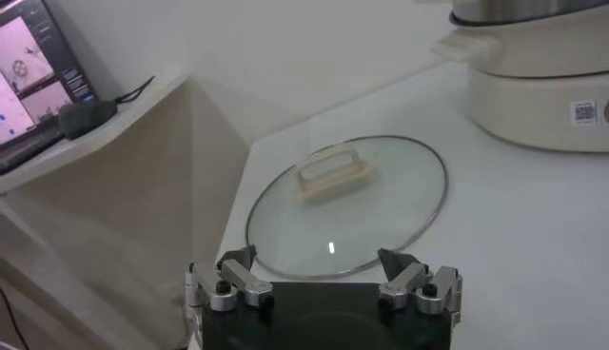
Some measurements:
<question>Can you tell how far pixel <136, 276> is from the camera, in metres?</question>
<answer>Estimated at 0.988 metres.</answer>
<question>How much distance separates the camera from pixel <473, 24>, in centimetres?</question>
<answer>32.5 centimetres from the camera.</answer>
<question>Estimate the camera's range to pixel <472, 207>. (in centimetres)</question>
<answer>32.7 centimetres, roughly.</answer>
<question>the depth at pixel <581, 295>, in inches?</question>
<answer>It's 9.1 inches away.</answer>
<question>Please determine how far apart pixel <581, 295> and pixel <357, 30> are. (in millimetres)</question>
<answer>Somewhere around 563 millimetres.</answer>
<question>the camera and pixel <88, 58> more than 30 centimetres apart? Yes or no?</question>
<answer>Yes</answer>
